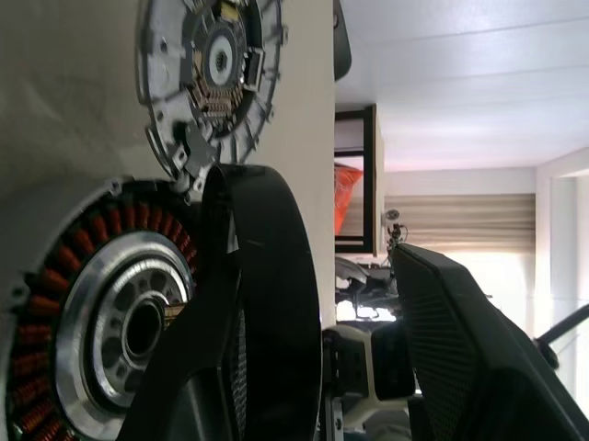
* **closest between pixel 283,335 and pixel 78,270:** pixel 283,335
* **pixel 51,322 observed depth (millimetres):** 90
* **range to pixel 282,255 (millimetres):** 82
* **pixel 76,22 vs pixel 287,238 closest:** pixel 287,238
* **pixel 75,91 depth (millimetres):** 115
